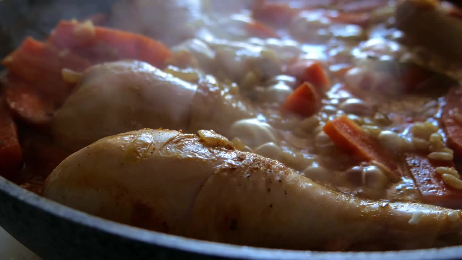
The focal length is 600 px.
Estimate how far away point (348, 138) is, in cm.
22.6
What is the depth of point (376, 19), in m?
0.340
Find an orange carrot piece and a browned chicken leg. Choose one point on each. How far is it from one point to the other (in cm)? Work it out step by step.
Orange carrot piece: at (107, 44), depth ≈ 27.0 cm
Browned chicken leg: at (143, 103), depth ≈ 22.0 cm
Offset in the image plane ≈ 3.8 cm
Depth offset = 27.0 - 22.0 = 5.0 cm
Distance = √(offset in the image plane² + depth offset²) = √(3.8² + 5.0²) = 6.3 cm
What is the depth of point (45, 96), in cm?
25.1
